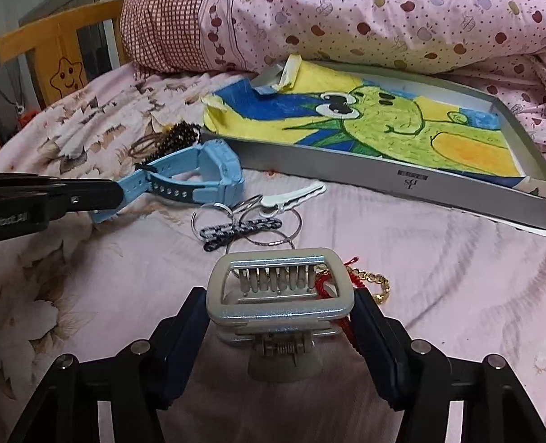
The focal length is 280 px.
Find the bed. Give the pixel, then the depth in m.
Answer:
[488, 291], 0.135 m

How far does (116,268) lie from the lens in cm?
16.4

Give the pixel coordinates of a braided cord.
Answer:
(240, 230)

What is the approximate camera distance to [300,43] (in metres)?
0.34

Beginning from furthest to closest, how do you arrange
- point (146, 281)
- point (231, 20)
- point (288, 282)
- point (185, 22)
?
point (185, 22) > point (231, 20) > point (146, 281) > point (288, 282)

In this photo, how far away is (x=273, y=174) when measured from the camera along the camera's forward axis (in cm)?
23.3

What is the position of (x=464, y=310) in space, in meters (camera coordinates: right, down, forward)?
(0.113, 0.053, 0.130)

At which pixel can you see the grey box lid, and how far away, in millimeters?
(397, 174), 187 millimeters

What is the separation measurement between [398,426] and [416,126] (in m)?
0.30

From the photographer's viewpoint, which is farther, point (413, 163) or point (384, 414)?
point (413, 163)

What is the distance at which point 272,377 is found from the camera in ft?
0.37

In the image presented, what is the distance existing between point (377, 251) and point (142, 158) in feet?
0.78

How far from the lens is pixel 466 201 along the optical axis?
181 millimetres

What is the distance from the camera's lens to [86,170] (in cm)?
25.2

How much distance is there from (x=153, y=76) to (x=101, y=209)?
1.360ft

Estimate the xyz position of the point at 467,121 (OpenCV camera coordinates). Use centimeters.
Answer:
(26.2, -13.6, 28.9)

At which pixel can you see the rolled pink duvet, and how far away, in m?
(375,11), 0.259 m

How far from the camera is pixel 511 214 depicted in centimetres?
16.9

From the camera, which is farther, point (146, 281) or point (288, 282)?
point (146, 281)

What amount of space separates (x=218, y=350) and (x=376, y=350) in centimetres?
8.2

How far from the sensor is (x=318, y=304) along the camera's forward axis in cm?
10.4
